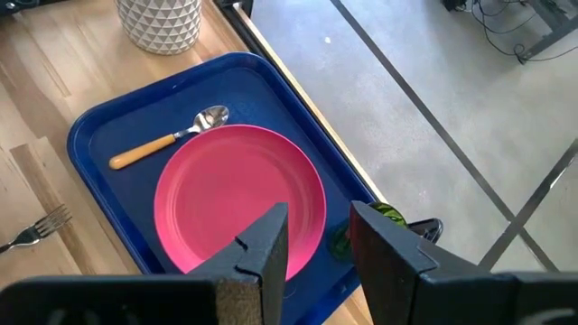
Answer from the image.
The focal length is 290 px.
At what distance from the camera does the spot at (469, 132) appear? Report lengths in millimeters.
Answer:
It's roughly 1957 mm from the lens.
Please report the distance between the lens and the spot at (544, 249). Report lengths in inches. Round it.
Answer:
The spot at (544, 249) sits about 71 in away.
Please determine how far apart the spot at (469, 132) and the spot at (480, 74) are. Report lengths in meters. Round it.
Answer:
Around 0.57 m, point to point.
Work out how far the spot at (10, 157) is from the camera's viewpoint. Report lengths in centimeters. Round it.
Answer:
40 cm.
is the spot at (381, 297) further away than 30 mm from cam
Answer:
Yes.
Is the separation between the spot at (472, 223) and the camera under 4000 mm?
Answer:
Yes.
